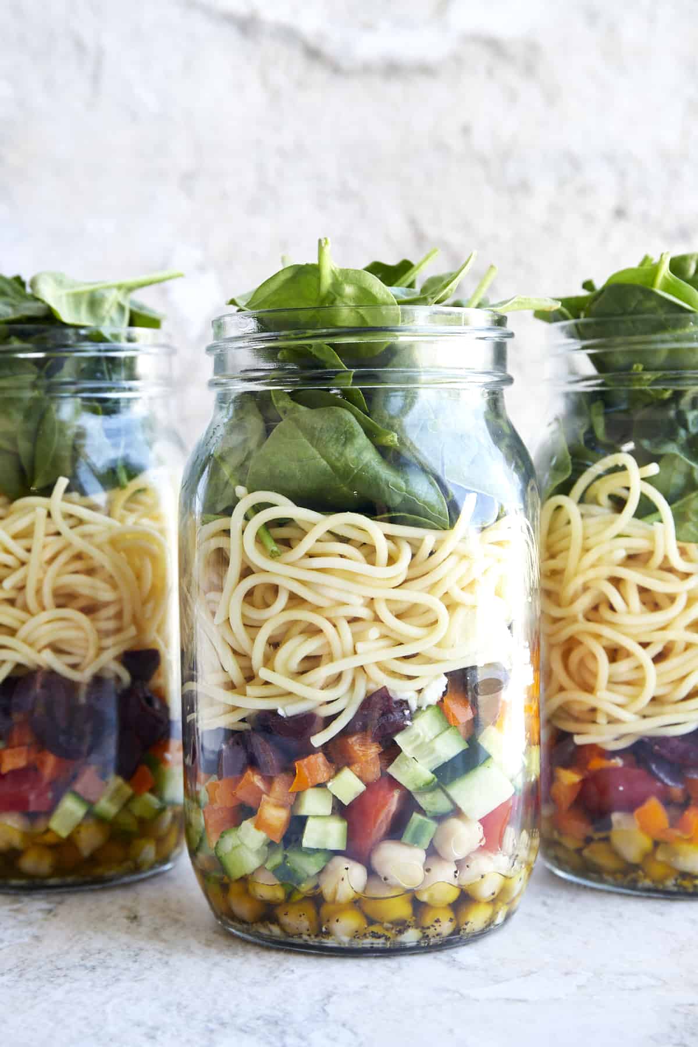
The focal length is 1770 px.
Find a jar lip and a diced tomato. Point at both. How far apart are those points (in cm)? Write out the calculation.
Jar lip: at (364, 312), depth ≈ 46.7 cm
Diced tomato: at (373, 816), depth ≈ 46.4 cm
Gap across the image ≈ 13.2 cm
Depth gap = 46.7 − 46.4 = 0.3 cm
Distance = √(gap across the image² + depth gap²) = √(13.2² + 0.3²) = 13.2 cm
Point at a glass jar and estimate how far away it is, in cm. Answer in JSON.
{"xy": [363, 631], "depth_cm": 46.4}
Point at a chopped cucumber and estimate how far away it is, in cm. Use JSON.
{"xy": [480, 790], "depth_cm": 47.5}
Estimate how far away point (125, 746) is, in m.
0.535
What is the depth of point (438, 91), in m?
0.686
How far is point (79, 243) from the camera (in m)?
0.677
